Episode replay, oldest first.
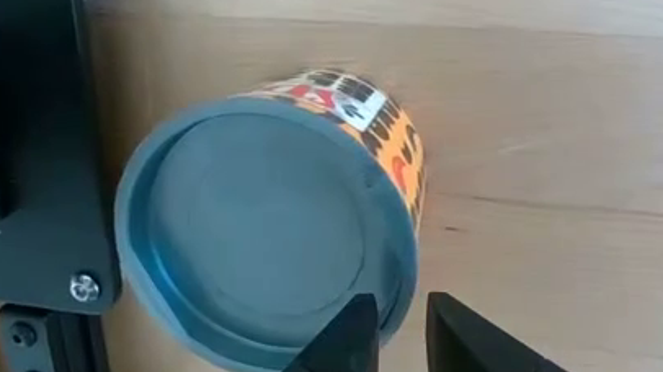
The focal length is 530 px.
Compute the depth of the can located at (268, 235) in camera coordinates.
0.116 meters.
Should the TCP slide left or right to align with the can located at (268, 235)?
Easy: left.
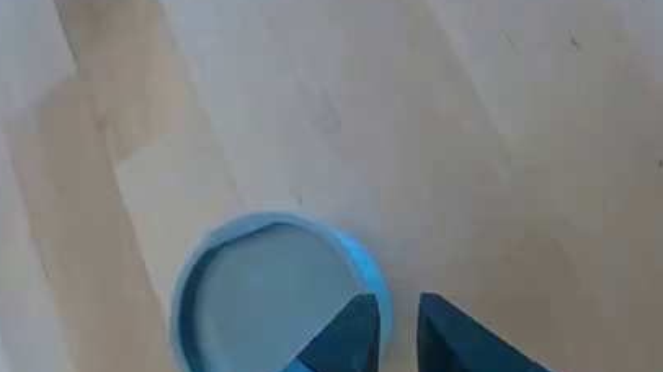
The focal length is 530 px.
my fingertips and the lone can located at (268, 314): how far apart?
0.060 meters in a straight line.
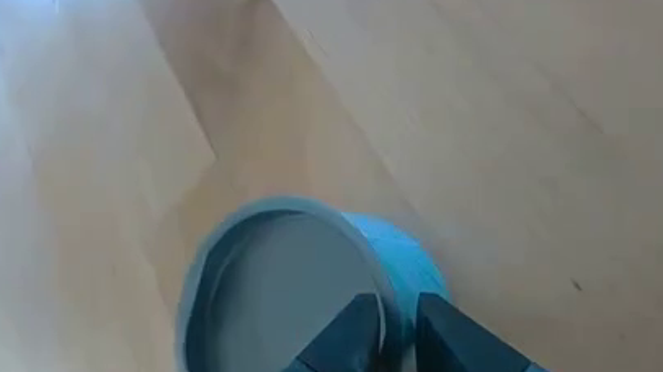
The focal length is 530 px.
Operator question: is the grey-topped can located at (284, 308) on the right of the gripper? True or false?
false
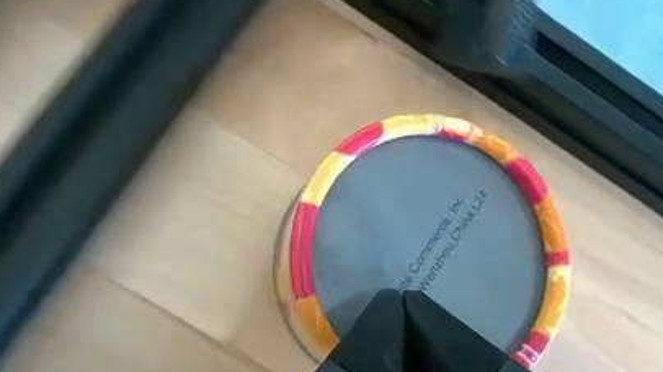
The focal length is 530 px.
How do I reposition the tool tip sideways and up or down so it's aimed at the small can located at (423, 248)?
Approximately 0.009 meters to the right and 0.006 meters up.
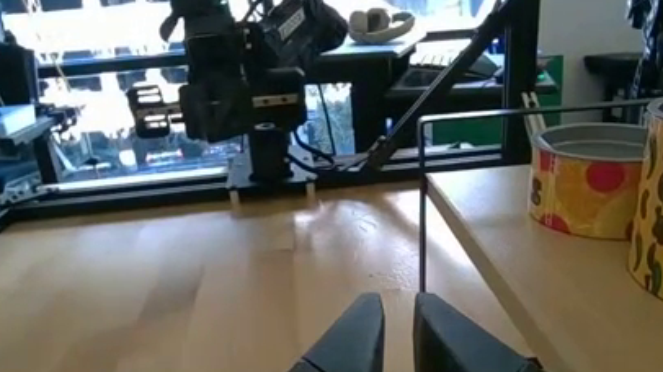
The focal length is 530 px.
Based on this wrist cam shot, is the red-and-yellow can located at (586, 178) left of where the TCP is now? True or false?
false
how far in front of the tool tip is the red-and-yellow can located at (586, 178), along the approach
The red-and-yellow can located at (586, 178): 0.111 meters.
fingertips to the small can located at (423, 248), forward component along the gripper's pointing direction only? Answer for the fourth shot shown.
Close to 0.021 meters.
